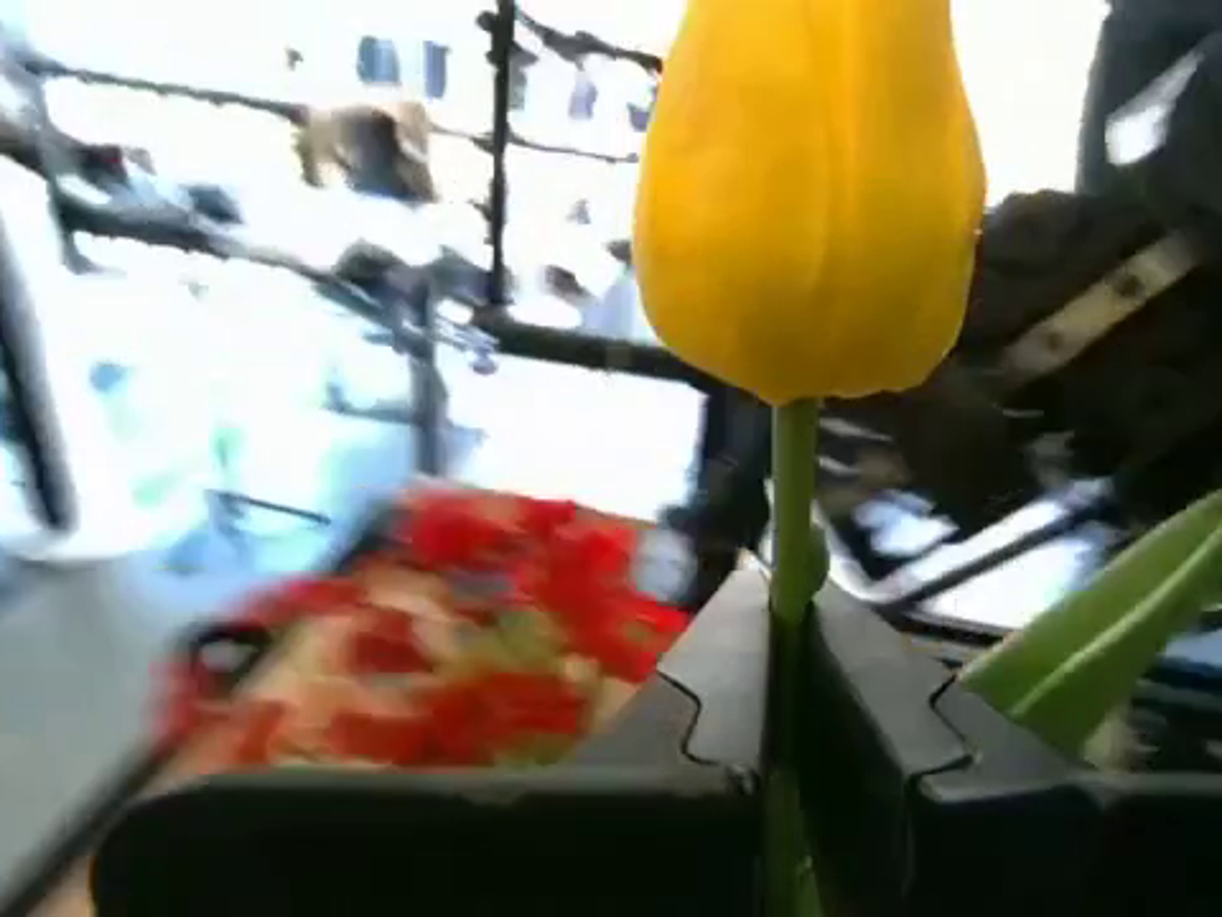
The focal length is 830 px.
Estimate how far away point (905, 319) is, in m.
0.088
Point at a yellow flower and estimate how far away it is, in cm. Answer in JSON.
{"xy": [813, 174], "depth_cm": 8.2}
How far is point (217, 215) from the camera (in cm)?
185.1
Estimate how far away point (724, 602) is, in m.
0.093
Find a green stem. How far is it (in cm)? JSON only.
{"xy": [795, 543], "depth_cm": 9.4}
